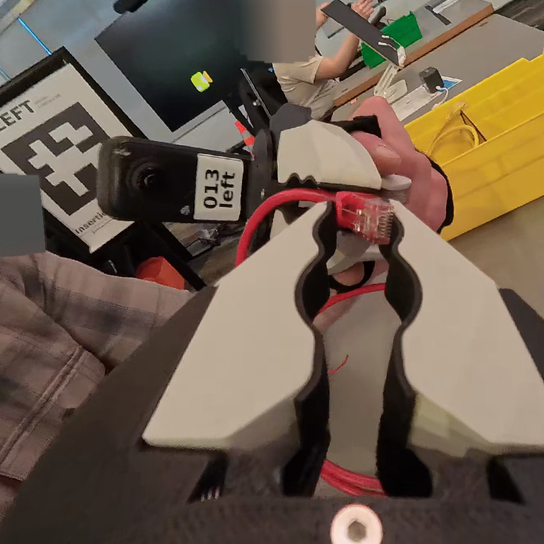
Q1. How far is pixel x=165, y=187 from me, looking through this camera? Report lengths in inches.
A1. Estimated at 9.8 inches.

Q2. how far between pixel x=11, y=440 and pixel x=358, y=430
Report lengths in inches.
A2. Around 11.0 inches.

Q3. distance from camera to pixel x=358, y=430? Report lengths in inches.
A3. The depth is 15.0 inches.

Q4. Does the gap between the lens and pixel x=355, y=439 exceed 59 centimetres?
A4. no

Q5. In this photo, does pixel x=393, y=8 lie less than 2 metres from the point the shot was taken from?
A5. no

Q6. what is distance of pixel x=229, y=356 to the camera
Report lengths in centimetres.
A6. Close to 8.2 centimetres.

